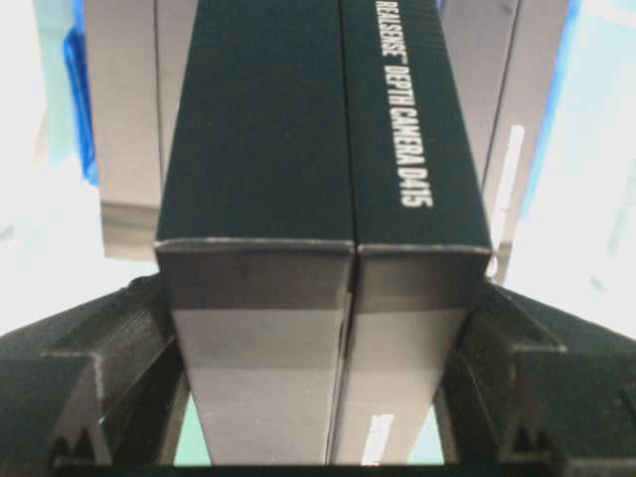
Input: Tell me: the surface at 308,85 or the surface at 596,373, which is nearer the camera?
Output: The surface at 596,373
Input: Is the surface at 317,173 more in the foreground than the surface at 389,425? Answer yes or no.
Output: Yes
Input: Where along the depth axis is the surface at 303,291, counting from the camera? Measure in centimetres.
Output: 9.2 centimetres
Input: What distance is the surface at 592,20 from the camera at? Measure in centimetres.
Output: 37.0 centimetres
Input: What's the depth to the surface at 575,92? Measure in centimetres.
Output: 38.2 centimetres
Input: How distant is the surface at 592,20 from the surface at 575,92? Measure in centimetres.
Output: 4.1 centimetres
